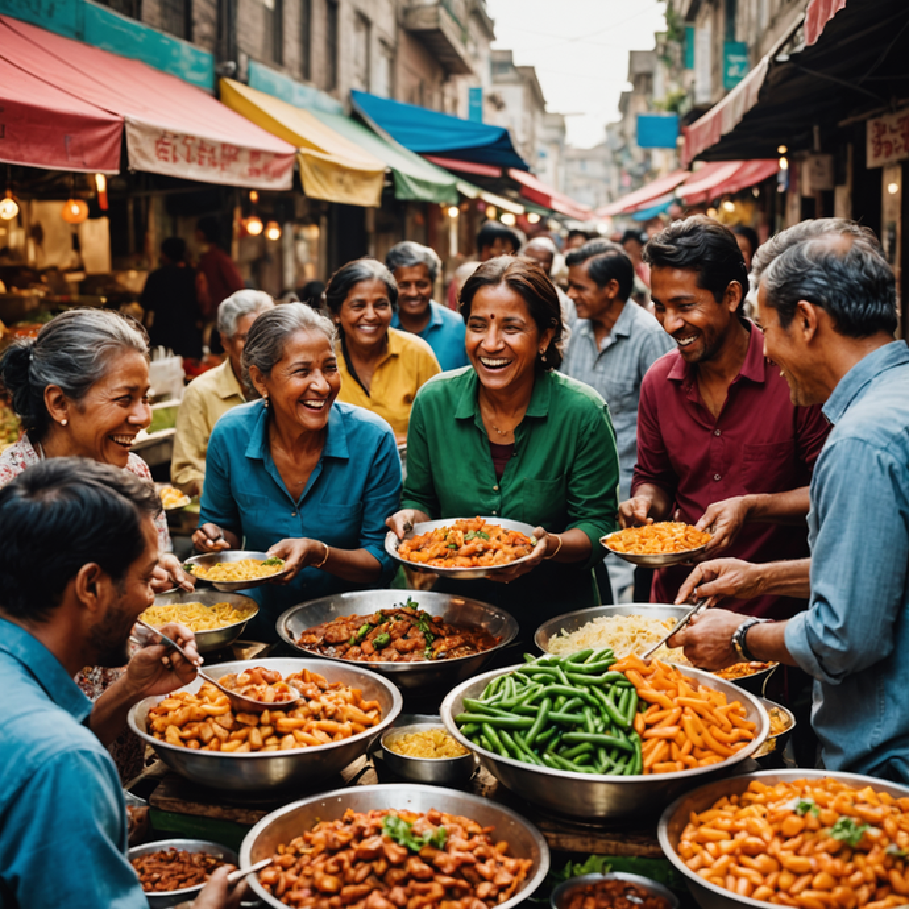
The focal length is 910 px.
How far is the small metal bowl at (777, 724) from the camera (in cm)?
270.6
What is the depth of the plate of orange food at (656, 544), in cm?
323.4
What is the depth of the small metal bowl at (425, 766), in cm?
252.9
